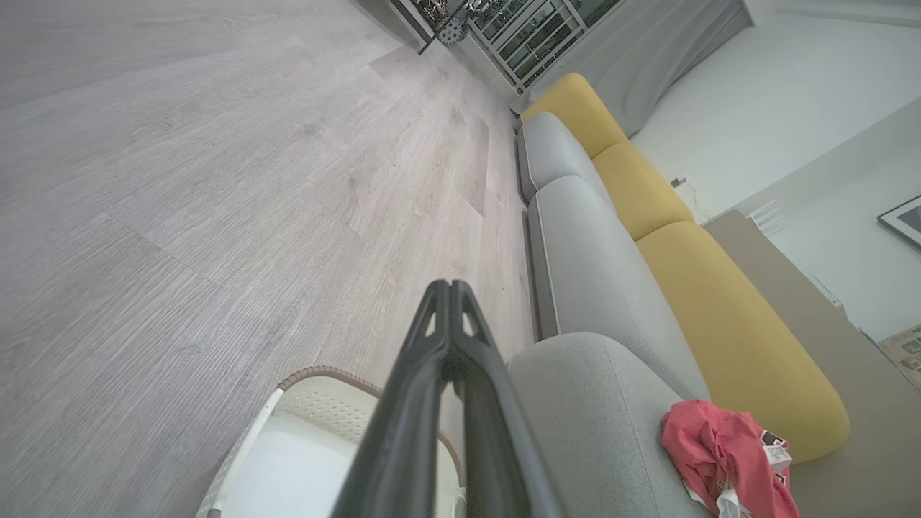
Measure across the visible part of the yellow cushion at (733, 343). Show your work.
Physical span ~ 115.3 cm
Edges: (648, 235), (821, 455)
Span in pixels = sqrt((821 - 648)**2 + (455 - 235)**2) = 280 px
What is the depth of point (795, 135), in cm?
205.7
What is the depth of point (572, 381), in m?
0.640
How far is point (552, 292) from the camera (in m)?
1.242
